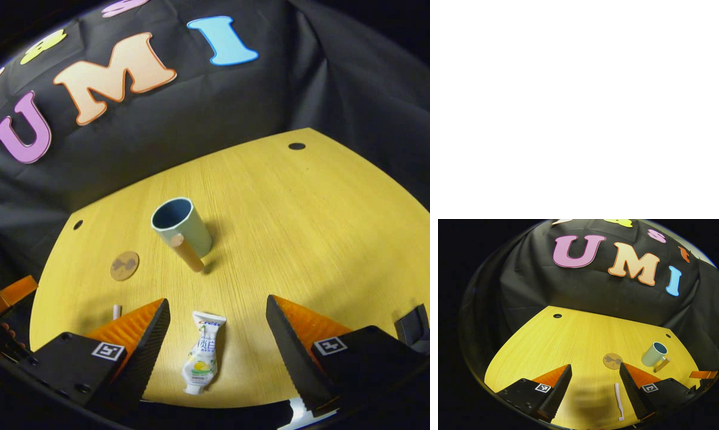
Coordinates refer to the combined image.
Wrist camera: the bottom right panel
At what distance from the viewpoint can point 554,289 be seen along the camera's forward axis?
0.605 m

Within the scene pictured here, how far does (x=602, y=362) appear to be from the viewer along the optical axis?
0.287m

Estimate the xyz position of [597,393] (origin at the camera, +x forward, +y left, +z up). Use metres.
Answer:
(0.188, -0.041, -0.214)

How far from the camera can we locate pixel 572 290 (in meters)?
0.586

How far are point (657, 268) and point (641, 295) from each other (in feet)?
0.841

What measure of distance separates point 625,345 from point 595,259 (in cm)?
56.2

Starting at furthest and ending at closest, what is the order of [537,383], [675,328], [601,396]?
[675,328], [601,396], [537,383]

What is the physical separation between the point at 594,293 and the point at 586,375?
0.519 m

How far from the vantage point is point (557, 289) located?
1.977 ft

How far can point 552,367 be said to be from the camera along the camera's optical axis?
10.10 inches

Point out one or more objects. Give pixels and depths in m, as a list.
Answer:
- black cloth wall [590,292]: 0.564 m

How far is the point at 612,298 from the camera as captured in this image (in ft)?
1.802

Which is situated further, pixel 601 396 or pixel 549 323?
pixel 549 323

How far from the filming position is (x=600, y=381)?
22.6cm

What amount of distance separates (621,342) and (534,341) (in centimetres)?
37.4

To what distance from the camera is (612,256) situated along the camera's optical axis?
38.0 centimetres

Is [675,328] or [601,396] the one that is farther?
[675,328]

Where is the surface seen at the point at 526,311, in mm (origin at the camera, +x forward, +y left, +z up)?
(675, 426, 116)
